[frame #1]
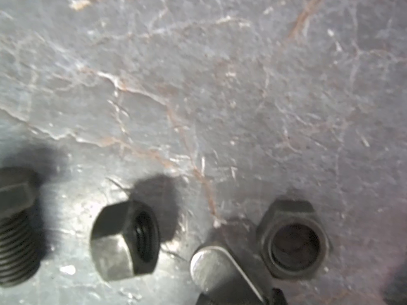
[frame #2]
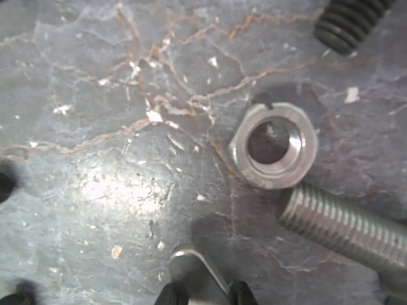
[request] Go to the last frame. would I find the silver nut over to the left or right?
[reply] right
